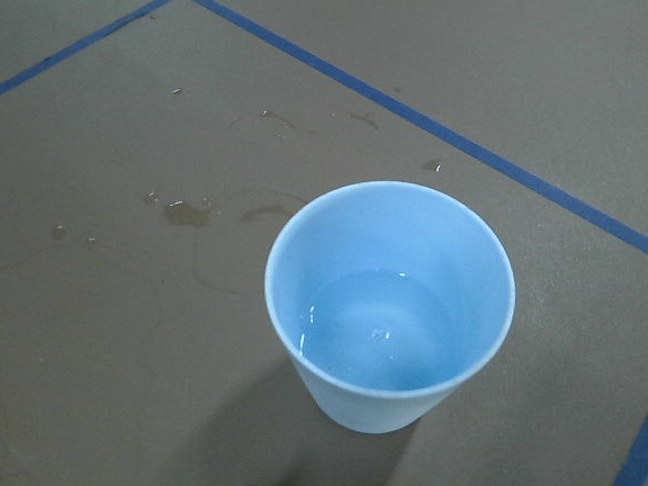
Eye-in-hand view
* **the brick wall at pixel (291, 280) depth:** Can't see any brick wall.
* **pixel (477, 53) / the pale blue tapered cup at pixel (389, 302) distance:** 21.2 cm.
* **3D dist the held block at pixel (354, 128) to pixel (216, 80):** No held block in this image.
